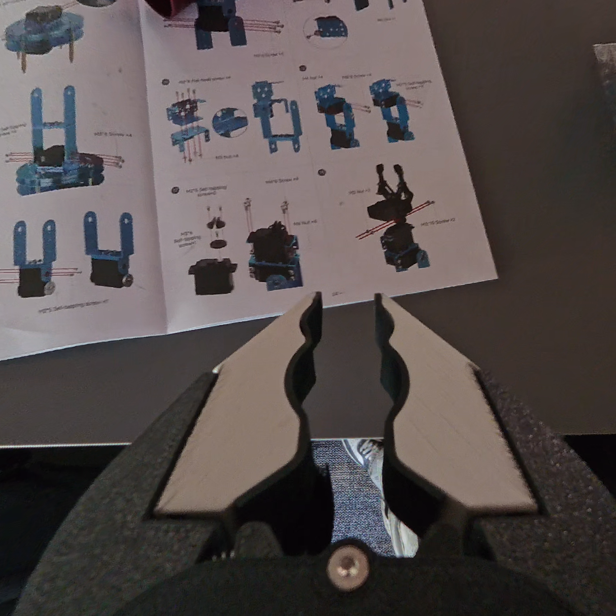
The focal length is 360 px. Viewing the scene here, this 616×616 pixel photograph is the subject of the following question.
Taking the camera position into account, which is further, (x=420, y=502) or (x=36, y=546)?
(x=36, y=546)

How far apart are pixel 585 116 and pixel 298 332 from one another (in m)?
0.285

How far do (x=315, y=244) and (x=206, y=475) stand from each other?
0.187 metres

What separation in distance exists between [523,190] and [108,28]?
1.026ft

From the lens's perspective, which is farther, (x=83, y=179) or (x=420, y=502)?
(x=83, y=179)

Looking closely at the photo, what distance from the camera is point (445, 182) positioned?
9.61 inches

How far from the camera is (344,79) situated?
0.895 feet

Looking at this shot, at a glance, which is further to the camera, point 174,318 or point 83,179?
point 83,179

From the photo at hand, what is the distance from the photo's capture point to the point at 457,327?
0.217 metres

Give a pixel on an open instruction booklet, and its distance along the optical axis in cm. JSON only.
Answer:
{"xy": [183, 142], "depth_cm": 26.6}

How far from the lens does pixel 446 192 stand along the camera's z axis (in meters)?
0.242

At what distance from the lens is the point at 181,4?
279mm

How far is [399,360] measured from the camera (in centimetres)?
9.7

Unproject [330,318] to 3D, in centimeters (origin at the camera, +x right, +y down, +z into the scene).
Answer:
(1.6, 0.7, 22.7)

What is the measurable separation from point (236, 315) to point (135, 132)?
145 millimetres

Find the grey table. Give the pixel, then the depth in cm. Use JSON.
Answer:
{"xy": [553, 321], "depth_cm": 21.2}

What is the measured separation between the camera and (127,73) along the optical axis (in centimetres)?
28.3

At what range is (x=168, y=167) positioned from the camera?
262 mm

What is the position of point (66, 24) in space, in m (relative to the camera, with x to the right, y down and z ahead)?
(-0.164, -0.195, 0.292)
